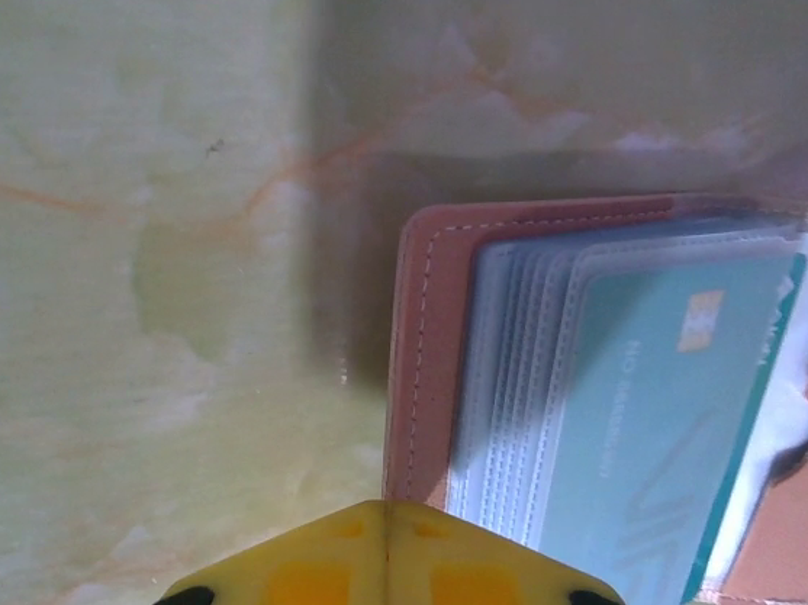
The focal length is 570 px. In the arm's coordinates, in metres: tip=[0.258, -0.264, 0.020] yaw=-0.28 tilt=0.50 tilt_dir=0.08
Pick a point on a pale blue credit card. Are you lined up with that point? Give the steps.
Pale blue credit card: at (653, 375)
Spot straight below the gripper: (370, 473)
Offset right in the picture ≈ 0.041 m
Offset up in the picture ≈ 0.019 m
Picture right, in the arm's axes = (cos(yaw), sin(yaw)) = (cos(-0.28), sin(-0.28)) = (0.961, -0.276)
Picture up, in the arm's axes = (-sin(yaw), cos(yaw)) = (0.276, 0.961)
Move = offset right × picture right + offset up × picture up = 0.041 × (0.961, -0.276) + 0.019 × (0.276, 0.961) = (0.045, 0.007) m
New position = tip + move = (0.258, -0.264) + (0.045, 0.007) = (0.303, -0.257) m
Distance to move = √(0.045² + 0.007²) = 0.046 m
Lined up (within 0.02 m)? 0.046 ≥ 0.02, so no
